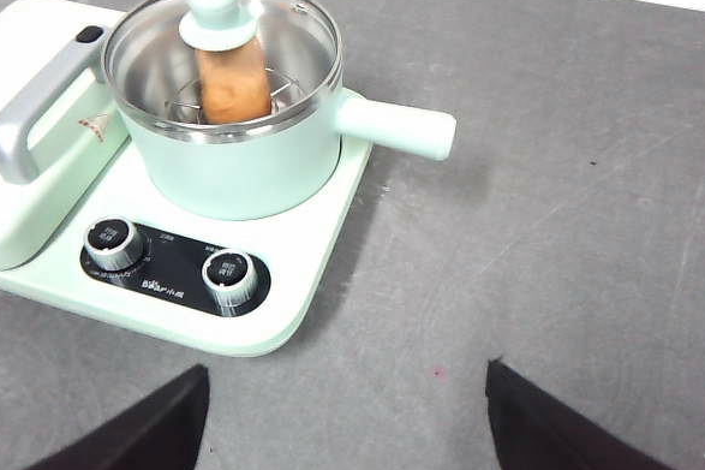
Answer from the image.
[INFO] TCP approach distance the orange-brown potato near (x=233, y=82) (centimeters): 27.1
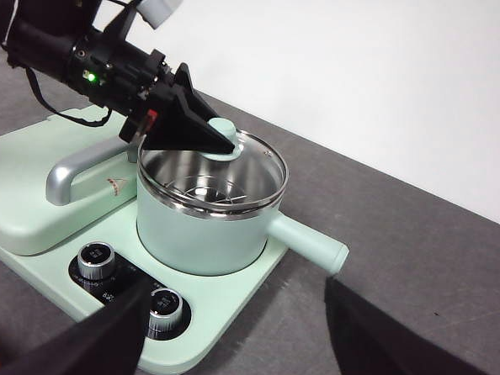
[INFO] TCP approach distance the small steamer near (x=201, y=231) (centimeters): 21.4
